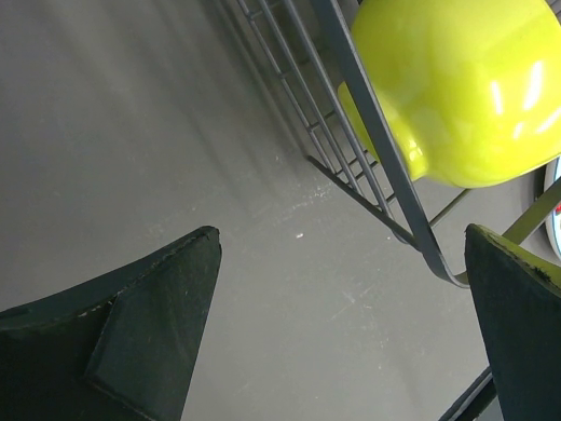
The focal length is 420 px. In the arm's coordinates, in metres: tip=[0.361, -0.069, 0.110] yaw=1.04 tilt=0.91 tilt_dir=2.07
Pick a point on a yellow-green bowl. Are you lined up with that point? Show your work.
Yellow-green bowl: pixel (473, 75)
Where the gripper would land, going straight down: (245, 199)
Gap right in the picture ≈ 0.035 m
Gap up in the picture ≈ 0.055 m
Picture right, in the arm's axes = (cos(yaw), sin(yaw)) = (cos(1.04), sin(1.04)) = (0.506, 0.862)
Picture up, in the arm's axes = (-sin(yaw), cos(yaw)) = (-0.862, 0.506)
Move = gap right × picture right + gap up × picture up = 0.035 × (0.506, 0.862) + 0.055 × (-0.862, 0.506) = (-0.030, 0.058) m
New position = tip + move = (0.361, -0.069) + (-0.030, 0.058) = (0.331, -0.011) m
Distance to move = √((-0.030)² + 0.058²) = 0.065 m
Lined up (within 0.02 m)? 0.065 ≥ 0.02, so no
